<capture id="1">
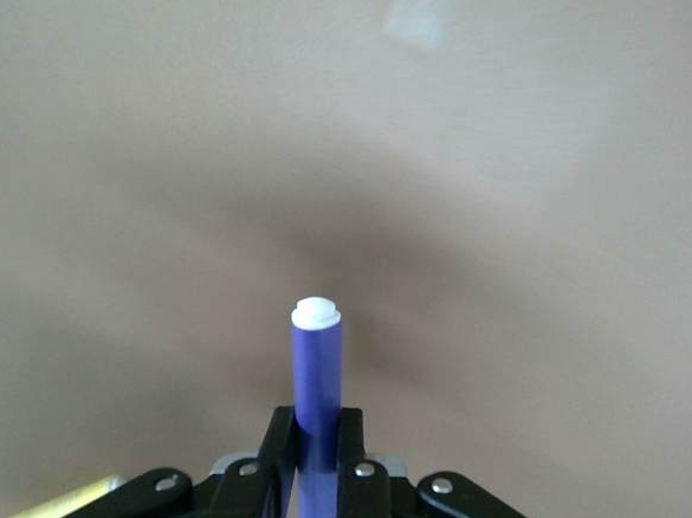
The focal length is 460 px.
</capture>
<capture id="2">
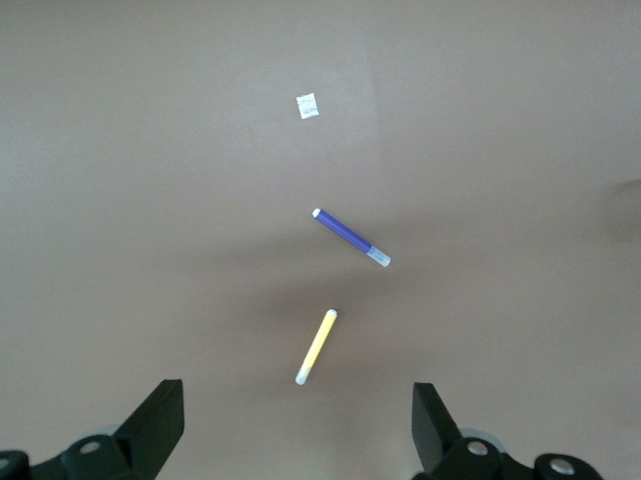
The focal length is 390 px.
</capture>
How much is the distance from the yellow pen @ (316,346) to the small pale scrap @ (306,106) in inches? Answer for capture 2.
13.8 inches

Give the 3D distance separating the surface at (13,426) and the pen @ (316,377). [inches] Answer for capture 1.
8.9 inches

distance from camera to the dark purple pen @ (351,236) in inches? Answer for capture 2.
22.0 inches

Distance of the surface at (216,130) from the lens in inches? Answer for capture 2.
20.9 inches

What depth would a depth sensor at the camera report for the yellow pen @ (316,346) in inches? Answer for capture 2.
23.3 inches

